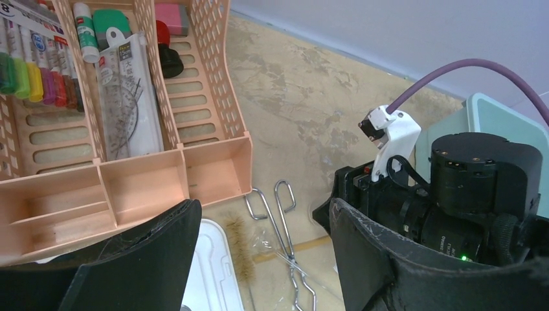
distance from camera to the spot at pixel <244, 284>?
0.368 m

What distance is the spot at pixel <101, 294> from the camera at?
0.064 m

Guess how far the spot at pixel <151, 193> is from the lens.
0.336 m

distance camera the spot at pixel <79, 264>
0.063 m

Which one's further back, the spot at pixel <302, 207> or the spot at pixel <437, 216>?
The spot at pixel <302, 207>

What's the distance to the spot at pixel <509, 35> from the camera position?
0.541 m

How far apart, point to point, are the spot at pixel <244, 284> and the spot at pixel <151, 193>?
0.169 m

